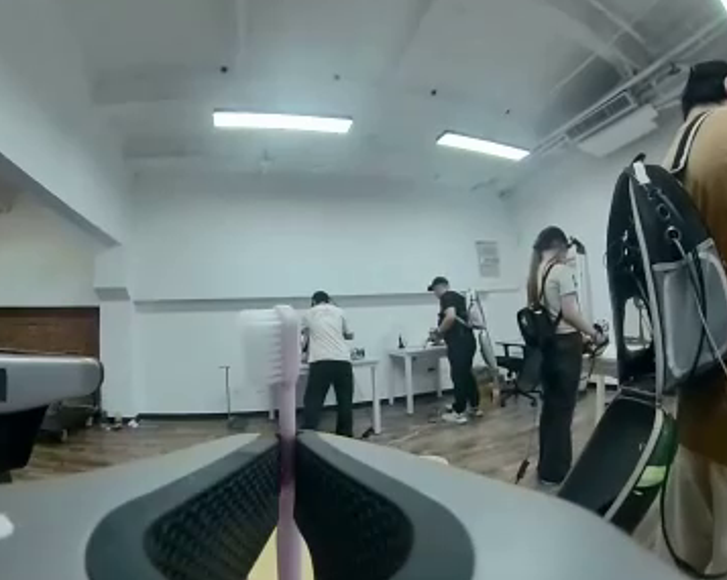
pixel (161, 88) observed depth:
2.1 metres
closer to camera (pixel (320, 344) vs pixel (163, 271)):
Pixel (320, 344)
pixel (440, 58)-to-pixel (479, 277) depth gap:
2.0 metres
